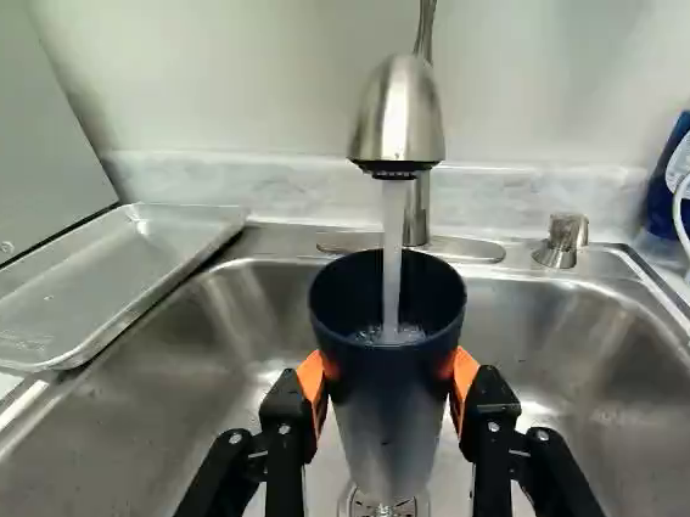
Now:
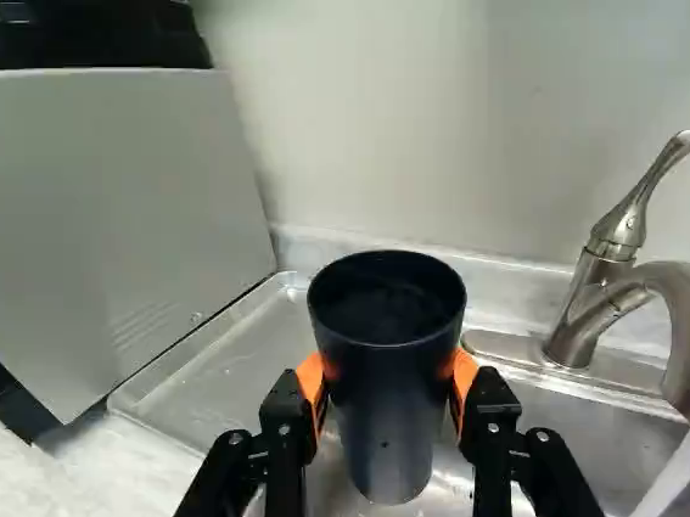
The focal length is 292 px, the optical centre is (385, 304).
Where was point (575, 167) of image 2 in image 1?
[391, 46]
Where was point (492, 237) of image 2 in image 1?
[338, 138]
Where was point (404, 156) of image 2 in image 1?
[226, 49]
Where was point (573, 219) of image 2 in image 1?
hidden
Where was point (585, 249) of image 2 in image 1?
hidden
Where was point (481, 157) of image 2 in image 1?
[302, 43]
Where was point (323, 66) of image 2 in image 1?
out of view
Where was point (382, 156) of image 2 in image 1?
[203, 52]
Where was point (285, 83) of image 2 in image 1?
out of view
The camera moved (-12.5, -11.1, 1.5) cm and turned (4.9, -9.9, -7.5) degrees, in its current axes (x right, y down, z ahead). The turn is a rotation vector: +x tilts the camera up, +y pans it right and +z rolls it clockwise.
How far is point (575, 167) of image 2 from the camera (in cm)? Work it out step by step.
In image 1: (391, 46)
Lens distortion: small
Without the rotation = (391, 46) rotated by (-4.9, 9.9, 7.5) degrees = (471, 87)
Shift in x = 471 - 575 = -104 px
Pixels from centre = 471 - 385 = 86 px
Depth = (focal length * move right - pixels from centre * move ahead) / shift = (292 * (-12.5) - 86 * 1.5) / (-104) = (-3650 - 129) / (-104) = -3779 / (-104) = 36.3 cm
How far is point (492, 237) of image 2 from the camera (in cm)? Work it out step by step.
In image 1: (338, 138)
Lens distortion: small
Without the rotation = (338, 138) rotated by (-4.9, 9.9, 7.5) degrees = (409, 169)
Shift in x = 409 - 492 = -83 px
Pixels from centre = 409 - 385 = 24 px
Depth = (focal length * move right - pixels from centre * move ahead) / shift = (292 * (-12.5) - 24 * 1.5) / (-83) = (-3650 - 36) / (-83) = -3686 / (-83) = 44.4 cm
